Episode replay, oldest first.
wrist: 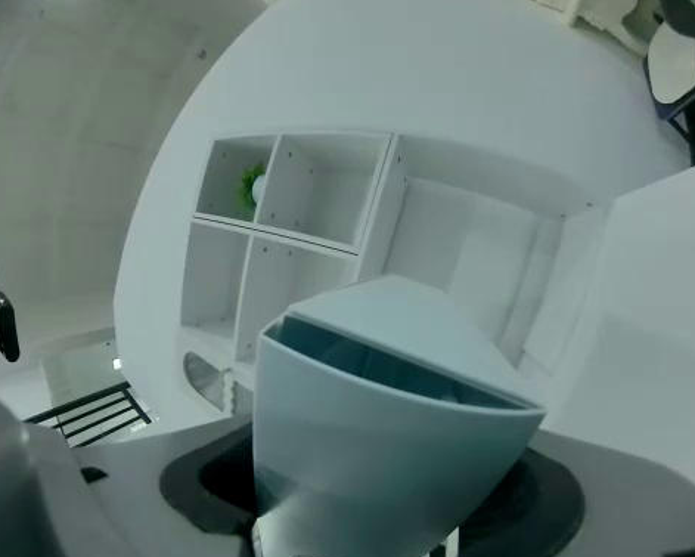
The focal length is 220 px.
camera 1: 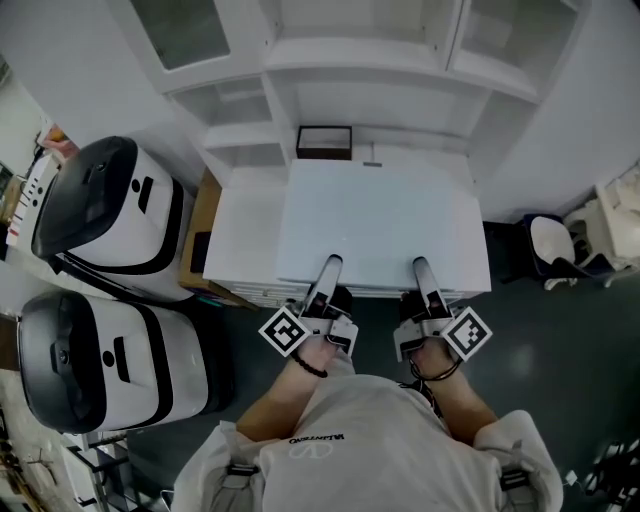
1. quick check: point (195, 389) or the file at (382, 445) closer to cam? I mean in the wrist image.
file at (382, 445)
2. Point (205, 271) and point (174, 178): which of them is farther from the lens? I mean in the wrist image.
point (174, 178)
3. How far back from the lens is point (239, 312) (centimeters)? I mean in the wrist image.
61.6
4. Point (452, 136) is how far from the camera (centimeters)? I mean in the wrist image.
41.1
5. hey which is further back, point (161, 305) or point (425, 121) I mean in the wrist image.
point (161, 305)
